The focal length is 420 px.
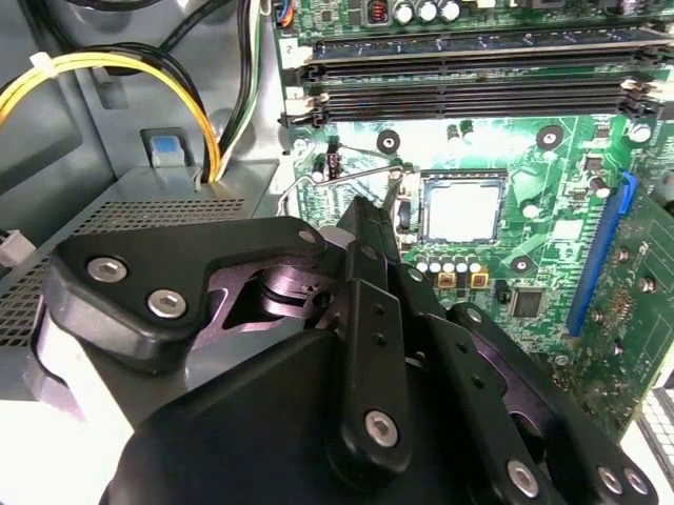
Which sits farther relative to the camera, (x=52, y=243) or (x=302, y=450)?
(x=52, y=243)

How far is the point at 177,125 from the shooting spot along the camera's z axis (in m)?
0.22

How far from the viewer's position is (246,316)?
0.11 m

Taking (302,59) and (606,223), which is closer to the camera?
(302,59)

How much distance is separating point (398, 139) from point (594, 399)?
0.589 ft

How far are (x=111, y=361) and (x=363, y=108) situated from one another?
0.16 meters

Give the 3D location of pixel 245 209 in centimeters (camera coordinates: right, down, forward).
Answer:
(-4.0, -1.8, 18.7)

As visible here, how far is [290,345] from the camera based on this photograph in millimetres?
82

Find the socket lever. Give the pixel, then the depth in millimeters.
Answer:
(353, 177), 218 millimeters

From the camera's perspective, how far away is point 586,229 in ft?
0.73

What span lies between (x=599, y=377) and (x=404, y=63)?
19.2 cm

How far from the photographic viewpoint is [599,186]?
0.645 feet

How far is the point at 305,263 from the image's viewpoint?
10.9 cm

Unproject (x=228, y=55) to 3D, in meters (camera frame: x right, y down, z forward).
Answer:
(-0.052, -0.093, 0.197)

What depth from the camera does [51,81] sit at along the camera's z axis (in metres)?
0.20

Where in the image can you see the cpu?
(462, 208)

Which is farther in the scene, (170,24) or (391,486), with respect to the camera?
(170,24)

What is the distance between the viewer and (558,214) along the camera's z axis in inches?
8.57

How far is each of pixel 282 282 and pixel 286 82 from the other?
101 millimetres
